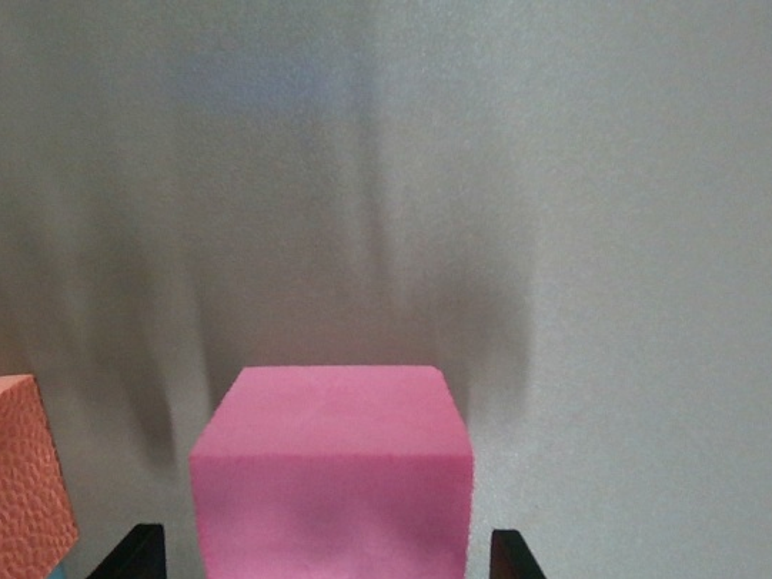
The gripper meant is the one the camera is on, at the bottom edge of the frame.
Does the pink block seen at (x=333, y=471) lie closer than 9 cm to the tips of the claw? yes
